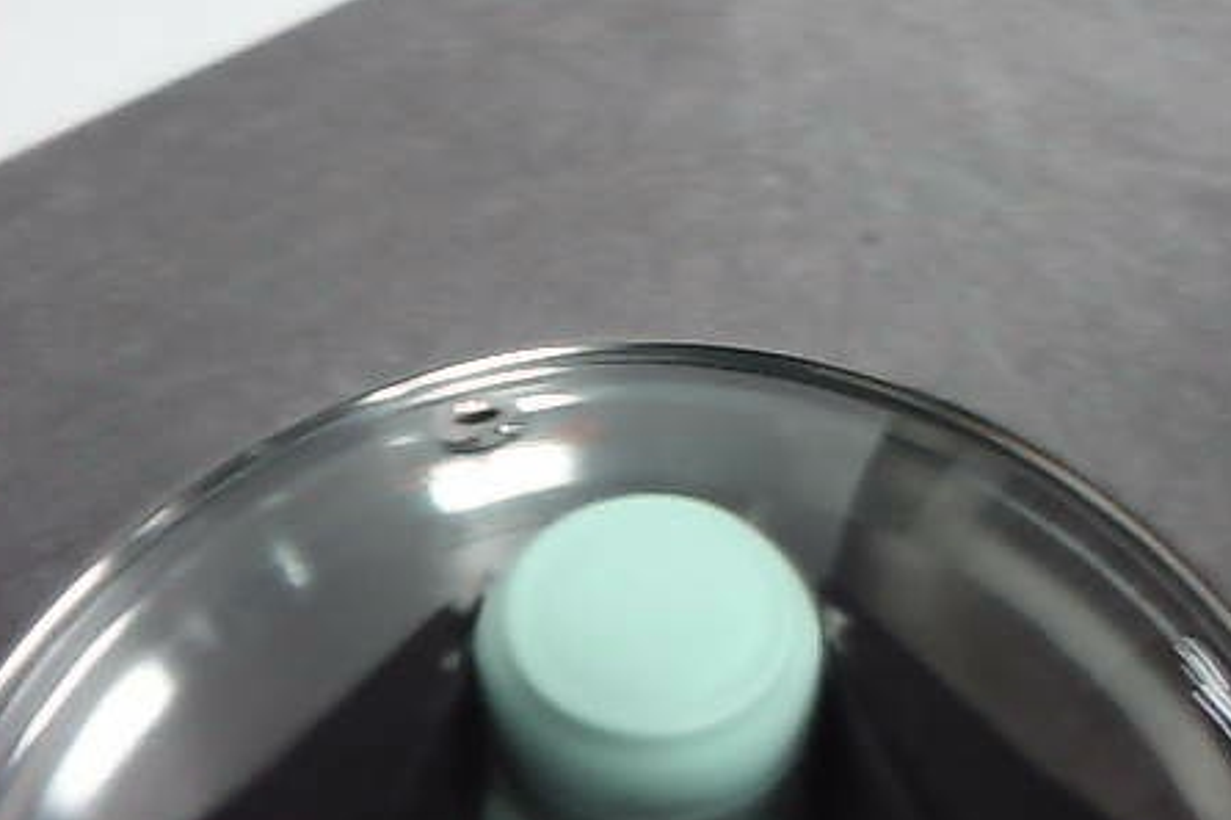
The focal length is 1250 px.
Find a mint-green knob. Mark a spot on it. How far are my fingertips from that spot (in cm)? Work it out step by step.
Where the fingertips would meet: pixel (646, 580), depth ≈ 13.3 cm
Mint-green knob: pixel (647, 636), depth ≈ 10.2 cm
Forward = object depth − fingertip depth = 10.2 − 13.3 = -3.1 cm
Right of the fingertips ≈ 0.0 cm
Down from the fingertips ≈ -0.2 cm
Distance = √(forward² + right² + down²) = √((-3.1)² + 0.0² + (-0.2)²) = 3.1 cm
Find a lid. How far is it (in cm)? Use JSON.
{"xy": [219, 713], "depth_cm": 15.1}
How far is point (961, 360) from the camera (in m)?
0.41
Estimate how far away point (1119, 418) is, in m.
0.39
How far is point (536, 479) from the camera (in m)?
0.18
